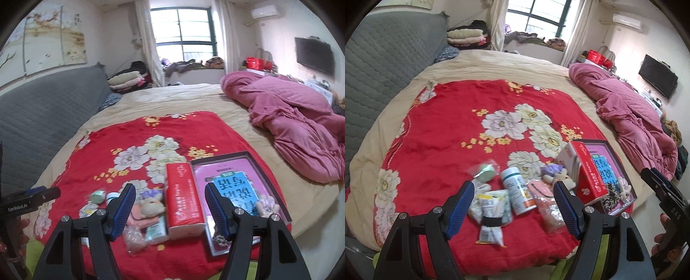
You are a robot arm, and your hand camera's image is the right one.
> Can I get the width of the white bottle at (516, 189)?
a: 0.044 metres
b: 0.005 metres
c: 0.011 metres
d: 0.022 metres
a
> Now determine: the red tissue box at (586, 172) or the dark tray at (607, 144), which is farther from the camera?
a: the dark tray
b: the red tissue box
a
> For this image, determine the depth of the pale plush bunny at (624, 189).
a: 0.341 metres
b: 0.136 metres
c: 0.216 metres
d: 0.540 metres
a
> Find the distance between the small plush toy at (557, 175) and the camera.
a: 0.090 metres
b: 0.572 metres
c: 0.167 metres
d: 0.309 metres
d
